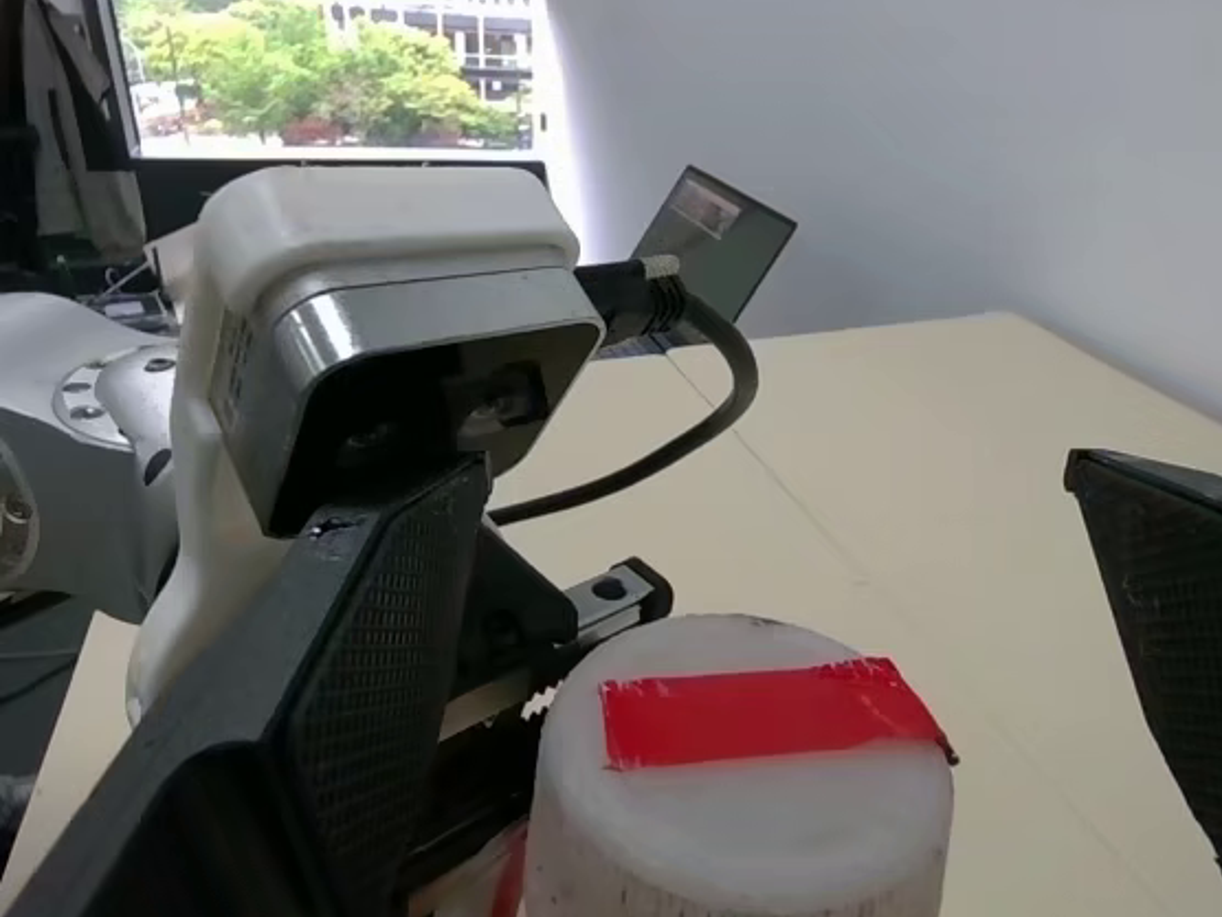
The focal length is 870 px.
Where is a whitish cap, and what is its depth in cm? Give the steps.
Pixel: (750, 772)
Endpoints: (537, 769), (952, 769)
Size in pixels = 952 - 537 = 415 px
Actual size ≈ 4.7 cm
Distance = focal length × actual size / size in pixels = 870 × 4.7 / 415 = 9.9 cm
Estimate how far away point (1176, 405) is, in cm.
72.9
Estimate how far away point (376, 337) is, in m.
0.096
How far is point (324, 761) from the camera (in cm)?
6.2
